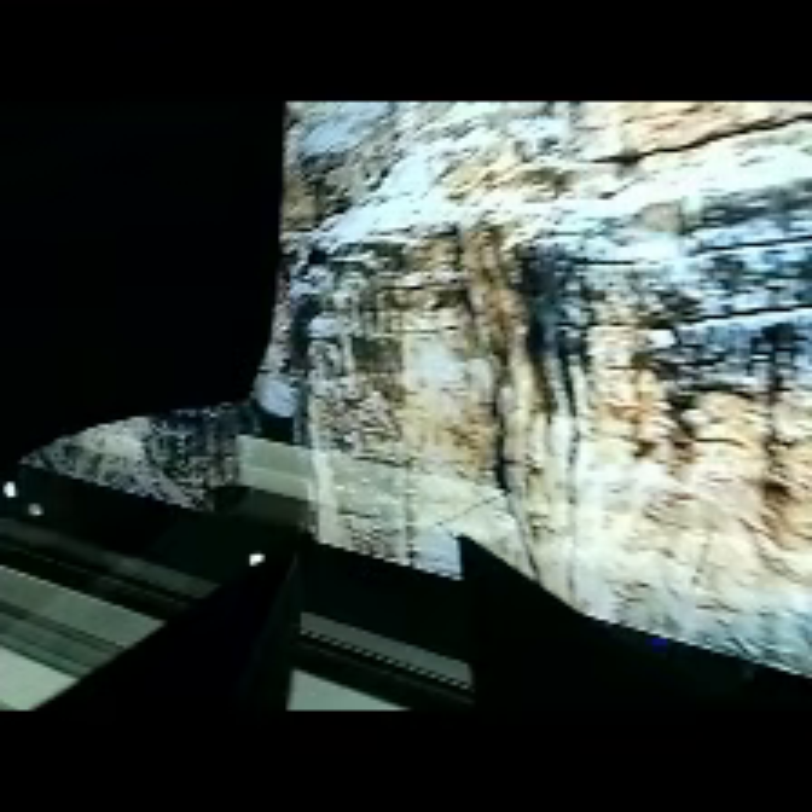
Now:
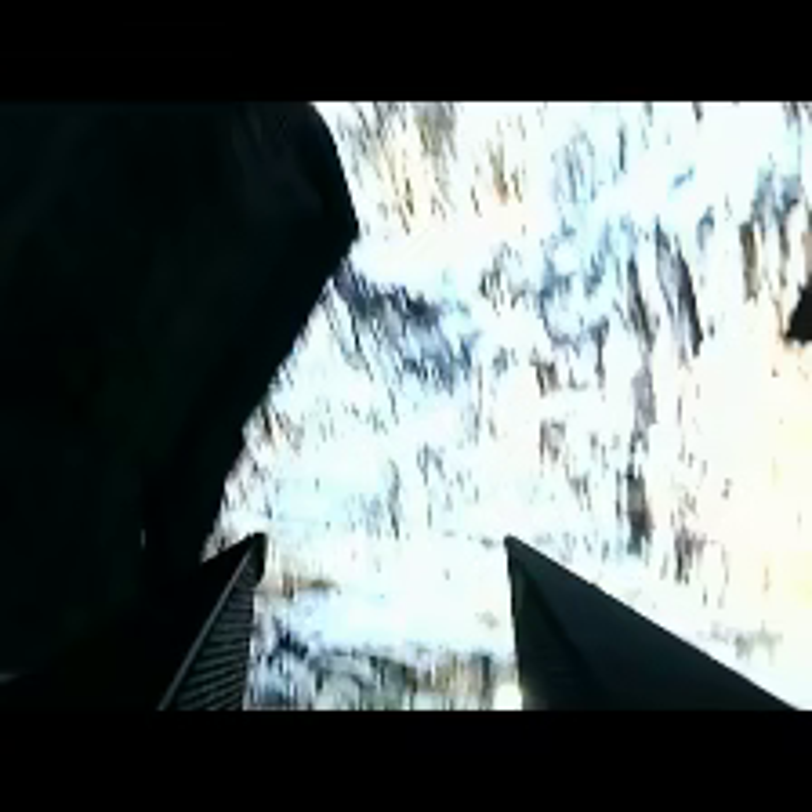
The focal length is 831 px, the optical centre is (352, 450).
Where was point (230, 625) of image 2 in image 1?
on the gripper
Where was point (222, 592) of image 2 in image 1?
on the gripper
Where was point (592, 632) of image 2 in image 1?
on the gripper
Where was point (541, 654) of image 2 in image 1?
on the gripper
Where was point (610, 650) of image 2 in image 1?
on the gripper
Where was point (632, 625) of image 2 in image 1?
on the gripper
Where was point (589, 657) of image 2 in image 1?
on the gripper
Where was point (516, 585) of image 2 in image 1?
on the gripper
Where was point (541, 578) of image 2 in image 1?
on the gripper
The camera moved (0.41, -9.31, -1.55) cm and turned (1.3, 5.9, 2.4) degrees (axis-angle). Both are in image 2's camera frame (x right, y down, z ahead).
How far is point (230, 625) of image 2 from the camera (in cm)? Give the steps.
Match in image 1: it moves with the camera, so can't triangulate
Depth ≈ 14.0 cm
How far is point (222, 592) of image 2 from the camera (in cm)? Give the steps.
Match in image 1: it moves with the camera, so can't triangulate
Depth ≈ 13.5 cm
